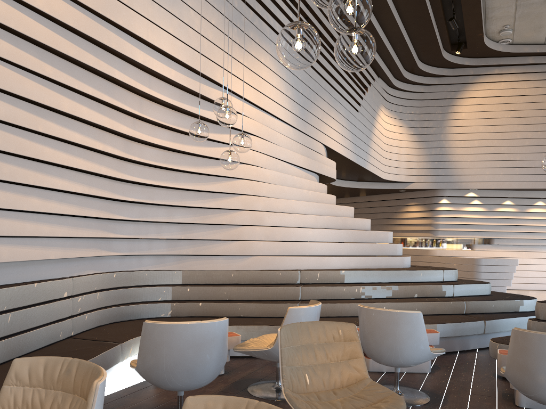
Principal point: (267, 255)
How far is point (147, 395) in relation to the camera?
3787 millimetres

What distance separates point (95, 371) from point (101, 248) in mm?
2906

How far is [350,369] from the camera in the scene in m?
2.91

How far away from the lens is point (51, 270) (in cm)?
393

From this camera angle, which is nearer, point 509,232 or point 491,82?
point 491,82

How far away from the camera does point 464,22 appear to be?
990 cm

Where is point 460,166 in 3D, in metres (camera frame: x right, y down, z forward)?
(5.01, -2.30, 12.22)

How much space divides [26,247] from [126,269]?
1636 millimetres

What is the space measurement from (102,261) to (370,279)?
331 centimetres

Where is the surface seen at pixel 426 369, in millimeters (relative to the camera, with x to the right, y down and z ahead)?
(1560, 1123, 4603)

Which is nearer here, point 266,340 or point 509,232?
point 266,340

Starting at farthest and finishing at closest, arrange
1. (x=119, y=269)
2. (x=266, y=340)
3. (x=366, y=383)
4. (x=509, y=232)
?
1. (x=509, y=232)
2. (x=119, y=269)
3. (x=266, y=340)
4. (x=366, y=383)

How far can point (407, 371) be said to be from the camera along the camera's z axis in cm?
461

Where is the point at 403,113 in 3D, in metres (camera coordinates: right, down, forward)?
(3.59, -3.75, 12.39)

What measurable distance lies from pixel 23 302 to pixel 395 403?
269 cm

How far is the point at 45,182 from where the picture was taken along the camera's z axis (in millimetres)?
3413

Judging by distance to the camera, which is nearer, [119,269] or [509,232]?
[119,269]

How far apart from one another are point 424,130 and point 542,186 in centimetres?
321

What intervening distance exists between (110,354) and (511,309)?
5.10m

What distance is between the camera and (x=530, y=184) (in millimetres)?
11854

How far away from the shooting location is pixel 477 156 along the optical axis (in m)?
12.1

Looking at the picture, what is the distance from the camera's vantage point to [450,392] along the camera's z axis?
403 cm

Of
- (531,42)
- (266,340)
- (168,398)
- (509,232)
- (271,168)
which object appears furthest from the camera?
(509,232)
